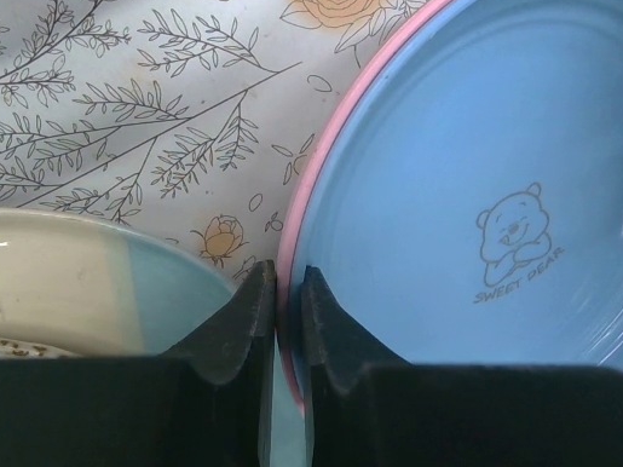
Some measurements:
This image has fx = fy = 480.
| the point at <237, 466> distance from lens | 2.5 inches |
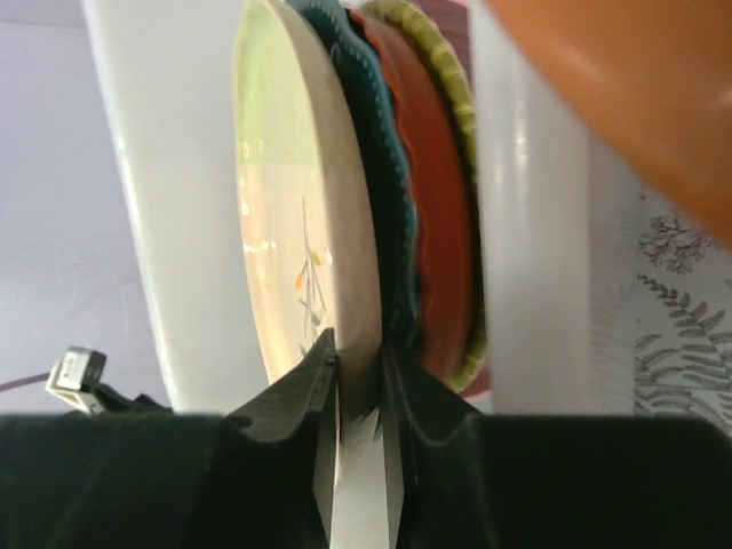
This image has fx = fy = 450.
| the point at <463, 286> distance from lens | 5.4 inches |
